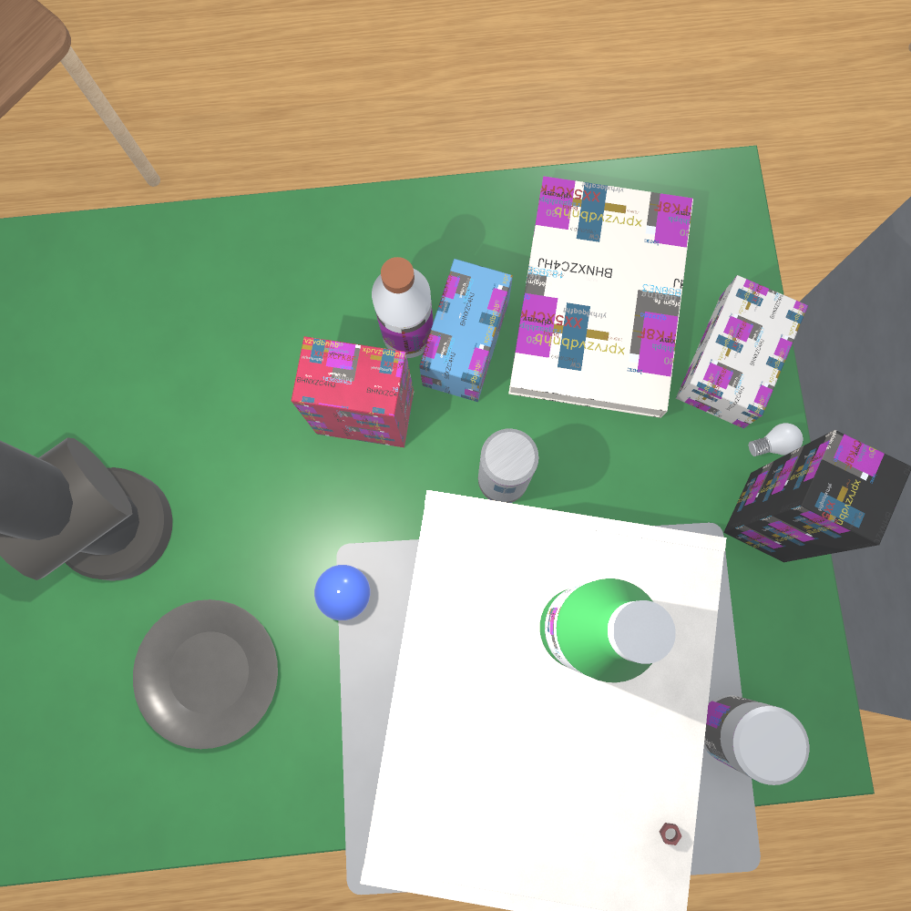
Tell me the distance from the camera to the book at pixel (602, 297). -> about 92.9 cm
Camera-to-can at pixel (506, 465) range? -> about 79.0 cm
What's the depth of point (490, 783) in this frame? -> about 62.6 cm
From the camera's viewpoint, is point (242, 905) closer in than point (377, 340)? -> no
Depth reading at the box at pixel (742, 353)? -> about 88.4 cm
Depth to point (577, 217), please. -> about 94.7 cm
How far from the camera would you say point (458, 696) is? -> about 63.8 cm
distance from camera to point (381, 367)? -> about 79.7 cm
